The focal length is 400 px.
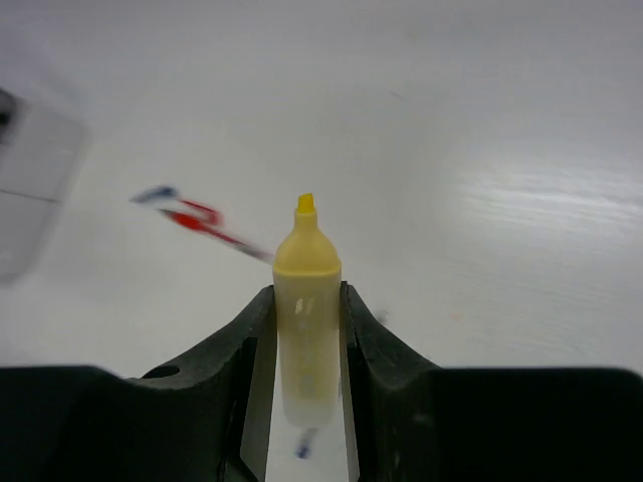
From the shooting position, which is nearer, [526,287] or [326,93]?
[526,287]

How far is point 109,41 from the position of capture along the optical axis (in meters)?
0.442

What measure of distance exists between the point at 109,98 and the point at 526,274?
17.68 inches

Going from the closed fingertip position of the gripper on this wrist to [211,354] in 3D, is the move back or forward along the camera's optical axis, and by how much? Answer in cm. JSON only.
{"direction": "back", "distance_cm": 6.5}

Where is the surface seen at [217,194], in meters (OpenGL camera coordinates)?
(-0.099, 0.047, -0.373)

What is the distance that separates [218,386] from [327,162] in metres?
0.290

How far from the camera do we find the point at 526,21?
0.960 ft

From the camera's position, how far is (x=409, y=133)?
316 millimetres

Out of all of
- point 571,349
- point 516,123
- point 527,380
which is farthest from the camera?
point 516,123

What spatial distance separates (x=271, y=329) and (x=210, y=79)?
0.342 metres

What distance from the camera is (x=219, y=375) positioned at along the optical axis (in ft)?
0.229

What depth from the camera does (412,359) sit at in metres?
0.080

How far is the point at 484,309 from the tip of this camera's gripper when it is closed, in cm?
18.4

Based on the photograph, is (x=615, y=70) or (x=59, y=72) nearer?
(x=615, y=70)

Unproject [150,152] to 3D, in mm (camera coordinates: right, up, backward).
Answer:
(-178, 95, -407)

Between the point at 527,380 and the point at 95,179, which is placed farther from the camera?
the point at 95,179

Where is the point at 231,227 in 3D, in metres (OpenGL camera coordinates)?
(-0.084, 0.015, -0.364)

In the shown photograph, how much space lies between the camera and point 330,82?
0.344 m

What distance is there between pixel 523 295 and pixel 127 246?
0.367 m

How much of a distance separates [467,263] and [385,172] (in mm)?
96

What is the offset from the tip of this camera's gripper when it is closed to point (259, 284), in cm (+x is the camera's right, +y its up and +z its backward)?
(-5.1, -1.6, -20.0)

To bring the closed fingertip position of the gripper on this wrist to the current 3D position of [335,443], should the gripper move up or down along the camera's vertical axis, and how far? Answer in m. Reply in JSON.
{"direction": "down", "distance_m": 0.139}

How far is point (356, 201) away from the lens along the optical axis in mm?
326

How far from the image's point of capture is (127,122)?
1.382 ft

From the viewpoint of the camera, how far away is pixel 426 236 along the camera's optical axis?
0.304m

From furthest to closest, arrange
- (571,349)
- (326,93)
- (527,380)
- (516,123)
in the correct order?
(326,93) > (516,123) > (571,349) > (527,380)

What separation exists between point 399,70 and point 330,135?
0.250ft
